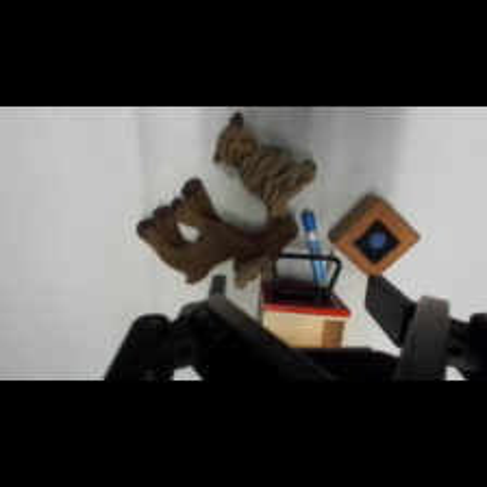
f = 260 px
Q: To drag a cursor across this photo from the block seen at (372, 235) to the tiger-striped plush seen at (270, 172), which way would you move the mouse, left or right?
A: Left.
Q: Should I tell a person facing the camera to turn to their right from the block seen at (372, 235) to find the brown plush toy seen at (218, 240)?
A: Yes.
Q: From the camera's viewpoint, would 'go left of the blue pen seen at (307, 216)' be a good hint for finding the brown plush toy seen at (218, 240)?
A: Yes.
